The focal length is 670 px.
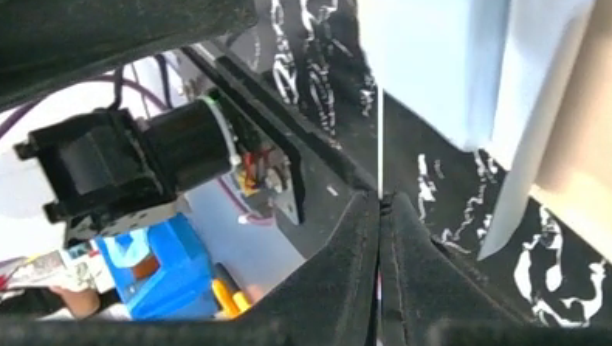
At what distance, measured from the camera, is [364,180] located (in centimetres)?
37.5

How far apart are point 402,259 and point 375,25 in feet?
0.574

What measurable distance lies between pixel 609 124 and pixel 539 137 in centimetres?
2.5

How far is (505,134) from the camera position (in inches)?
9.02

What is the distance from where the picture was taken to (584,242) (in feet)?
0.752

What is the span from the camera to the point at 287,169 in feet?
1.530

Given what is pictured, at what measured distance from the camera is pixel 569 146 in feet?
0.672

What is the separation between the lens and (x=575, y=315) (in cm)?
25.2

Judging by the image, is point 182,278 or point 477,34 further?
point 182,278

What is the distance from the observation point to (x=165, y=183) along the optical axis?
492 millimetres

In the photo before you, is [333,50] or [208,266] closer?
[333,50]

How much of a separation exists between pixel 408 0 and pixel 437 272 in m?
0.158

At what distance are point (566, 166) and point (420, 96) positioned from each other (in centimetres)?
6.5

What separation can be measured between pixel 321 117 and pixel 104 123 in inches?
6.78

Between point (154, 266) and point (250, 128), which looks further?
point (154, 266)

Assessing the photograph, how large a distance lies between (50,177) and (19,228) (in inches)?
1.43

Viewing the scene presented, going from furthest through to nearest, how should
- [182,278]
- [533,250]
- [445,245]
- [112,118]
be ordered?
[182,278] → [112,118] → [445,245] → [533,250]

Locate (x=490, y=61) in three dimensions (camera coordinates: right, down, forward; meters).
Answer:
(0.061, -0.037, 0.215)

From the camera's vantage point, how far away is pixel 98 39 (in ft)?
0.525

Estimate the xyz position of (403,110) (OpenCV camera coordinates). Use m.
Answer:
(0.045, -0.028, 0.300)

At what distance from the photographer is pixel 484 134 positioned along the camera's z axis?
0.237 m

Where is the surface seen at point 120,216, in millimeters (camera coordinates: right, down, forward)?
(-122, 28, 472)

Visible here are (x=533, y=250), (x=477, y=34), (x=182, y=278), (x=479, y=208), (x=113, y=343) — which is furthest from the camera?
(x=182, y=278)
